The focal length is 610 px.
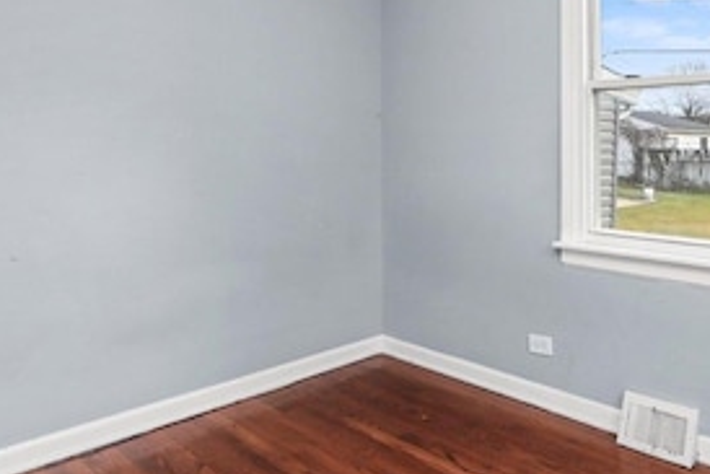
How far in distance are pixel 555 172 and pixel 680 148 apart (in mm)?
593

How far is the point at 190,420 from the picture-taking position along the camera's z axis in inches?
125

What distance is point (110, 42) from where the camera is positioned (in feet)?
9.15

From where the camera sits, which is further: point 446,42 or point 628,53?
point 446,42

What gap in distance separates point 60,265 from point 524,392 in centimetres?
213

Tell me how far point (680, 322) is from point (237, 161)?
2223 mm

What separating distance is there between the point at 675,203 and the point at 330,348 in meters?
2.08

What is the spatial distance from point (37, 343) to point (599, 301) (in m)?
2.32

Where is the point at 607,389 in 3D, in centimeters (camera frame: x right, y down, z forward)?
(116, 68, 265)

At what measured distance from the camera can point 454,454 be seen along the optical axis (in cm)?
261

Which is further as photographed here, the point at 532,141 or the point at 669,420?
the point at 532,141

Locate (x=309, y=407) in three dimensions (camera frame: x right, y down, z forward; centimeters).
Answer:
(-16, 80, 319)

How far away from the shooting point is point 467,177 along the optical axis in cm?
322

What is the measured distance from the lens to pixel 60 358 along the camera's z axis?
287cm

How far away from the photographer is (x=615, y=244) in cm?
257

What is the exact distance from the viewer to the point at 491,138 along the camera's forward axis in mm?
3059

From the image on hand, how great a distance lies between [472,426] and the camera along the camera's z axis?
2837 millimetres

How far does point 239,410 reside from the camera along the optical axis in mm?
3233

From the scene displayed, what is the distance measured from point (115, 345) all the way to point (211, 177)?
0.83m

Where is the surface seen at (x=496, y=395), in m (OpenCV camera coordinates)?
(0.76, 0.79, 3.14)

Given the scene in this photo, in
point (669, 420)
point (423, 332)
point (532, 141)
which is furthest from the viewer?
point (423, 332)

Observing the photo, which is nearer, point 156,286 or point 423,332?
point 156,286

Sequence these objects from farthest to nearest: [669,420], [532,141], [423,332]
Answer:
[423,332]
[532,141]
[669,420]
